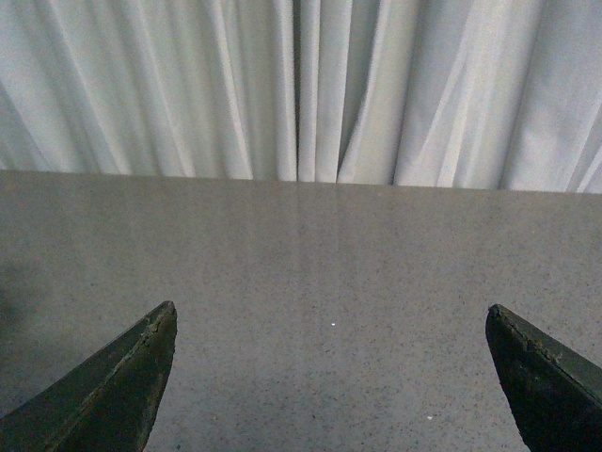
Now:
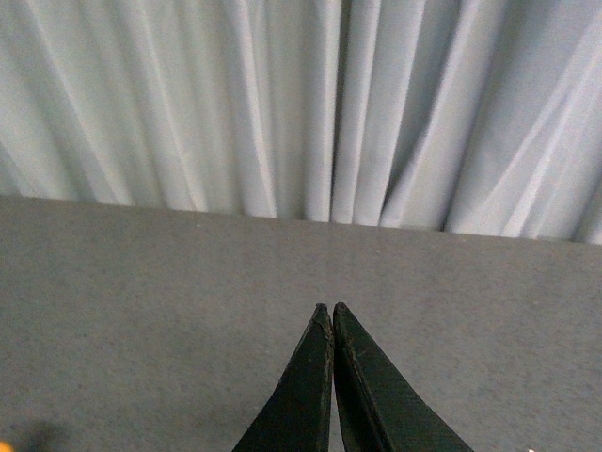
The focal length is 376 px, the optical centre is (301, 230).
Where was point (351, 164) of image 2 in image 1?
[309, 128]
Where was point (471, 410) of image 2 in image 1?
[390, 291]
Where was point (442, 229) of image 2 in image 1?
[391, 183]
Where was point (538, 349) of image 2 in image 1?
[450, 256]
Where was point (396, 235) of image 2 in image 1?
[351, 189]
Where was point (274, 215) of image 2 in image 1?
[250, 177]
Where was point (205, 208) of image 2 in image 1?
[193, 174]
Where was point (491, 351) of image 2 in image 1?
[413, 258]
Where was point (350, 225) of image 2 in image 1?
[313, 182]
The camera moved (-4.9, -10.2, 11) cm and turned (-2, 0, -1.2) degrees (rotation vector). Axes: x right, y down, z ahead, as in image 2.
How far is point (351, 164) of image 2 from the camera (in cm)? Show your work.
Same point in image 1: (309, 128)
Lens distortion: small
Without the rotation = (309, 128) rotated by (2, 0, 1.2) degrees = (311, 114)
Parallax in y = 114 - 164 = -50 px
Pixels from centre = 114 - 230 = -116 px
Depth = (focal length × move down - pixels from centre × move ahead) / parallax = (376 × (-10.2) - (-116) × 11) / (-50) = (-3835.2 - (-1276)) / (-50) = -2559.2 / (-50) = 51.2 cm
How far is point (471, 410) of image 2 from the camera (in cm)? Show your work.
Same point in image 1: (390, 291)
Lens distortion: small
Without the rotation = (390, 291) rotated by (2, 0, 1.2) degrees = (388, 279)
Parallax in y = 279 - 410 = -131 px
Pixels from centre = 279 - 230 = 49 px
Depth = (focal length × move down - pixels from centre × move ahead) / parallax = (376 × (-10.2) - 49 × 11) / (-131) = (-3835.2 - 539) / (-131) = -4374.2 / (-131) = 33.4 cm
